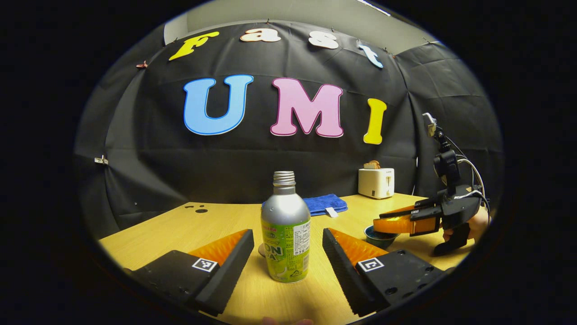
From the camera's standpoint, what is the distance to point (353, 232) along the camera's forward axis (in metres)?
0.322

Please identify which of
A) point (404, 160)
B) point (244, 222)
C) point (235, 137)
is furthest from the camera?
point (404, 160)

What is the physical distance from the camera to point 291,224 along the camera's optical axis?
142mm

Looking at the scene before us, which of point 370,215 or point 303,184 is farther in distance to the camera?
point 303,184

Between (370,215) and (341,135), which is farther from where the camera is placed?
(341,135)

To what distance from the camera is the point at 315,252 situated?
0.247 meters

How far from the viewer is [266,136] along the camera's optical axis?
1.920 feet

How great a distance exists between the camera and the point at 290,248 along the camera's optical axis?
0.142m

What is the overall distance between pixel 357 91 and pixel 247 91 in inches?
23.55

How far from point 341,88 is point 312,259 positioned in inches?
32.24

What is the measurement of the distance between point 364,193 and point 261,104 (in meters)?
0.738

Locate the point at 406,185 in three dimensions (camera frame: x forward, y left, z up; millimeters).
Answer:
(861, -890, -176)

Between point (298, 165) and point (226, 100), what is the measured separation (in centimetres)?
45.3

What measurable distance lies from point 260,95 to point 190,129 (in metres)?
0.344

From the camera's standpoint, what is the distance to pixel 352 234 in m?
0.312

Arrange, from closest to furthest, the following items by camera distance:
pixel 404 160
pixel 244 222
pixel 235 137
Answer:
pixel 244 222
pixel 235 137
pixel 404 160

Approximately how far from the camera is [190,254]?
0.221 ft

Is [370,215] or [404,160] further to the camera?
[404,160]

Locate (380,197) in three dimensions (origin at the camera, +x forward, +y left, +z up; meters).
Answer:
(0.634, -0.454, -0.185)

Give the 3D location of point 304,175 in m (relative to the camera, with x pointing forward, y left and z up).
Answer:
(0.654, -0.055, -0.053)

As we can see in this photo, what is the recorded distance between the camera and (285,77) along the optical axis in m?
0.564

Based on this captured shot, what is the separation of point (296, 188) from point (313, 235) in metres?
0.343

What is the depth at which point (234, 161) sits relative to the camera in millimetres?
569
